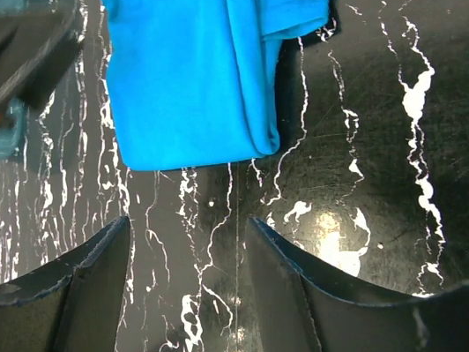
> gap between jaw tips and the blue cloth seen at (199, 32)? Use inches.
The distance separating the blue cloth from the fingertips is 6.7 inches.
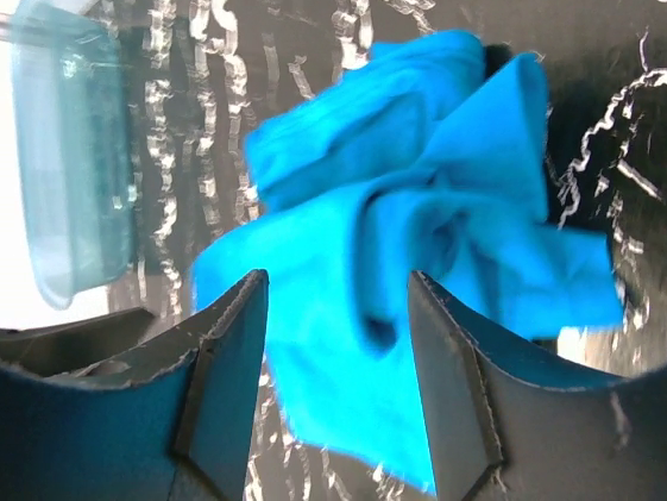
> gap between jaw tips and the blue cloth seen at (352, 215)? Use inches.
The distance separating the blue cloth seen at (352, 215) from the fingertips is 1.1 inches.
